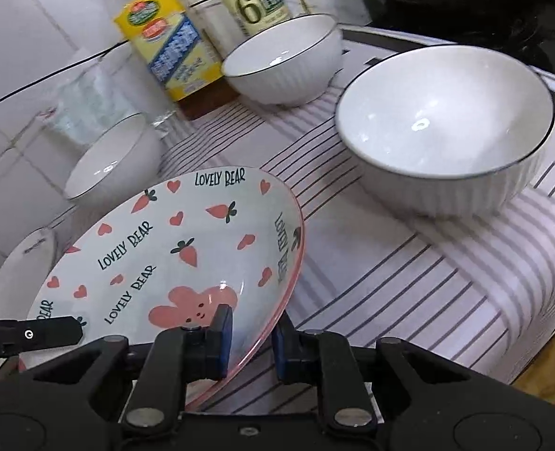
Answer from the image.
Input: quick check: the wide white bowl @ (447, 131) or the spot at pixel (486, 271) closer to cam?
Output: spot at pixel (486, 271)
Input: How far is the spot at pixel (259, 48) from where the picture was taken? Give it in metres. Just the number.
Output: 0.328
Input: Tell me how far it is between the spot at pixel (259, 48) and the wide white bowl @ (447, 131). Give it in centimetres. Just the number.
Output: 22.0
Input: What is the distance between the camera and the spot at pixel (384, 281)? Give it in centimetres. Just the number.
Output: 16.9
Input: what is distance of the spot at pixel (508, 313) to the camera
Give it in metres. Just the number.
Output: 0.131
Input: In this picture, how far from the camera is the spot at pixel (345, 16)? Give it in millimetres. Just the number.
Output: 460
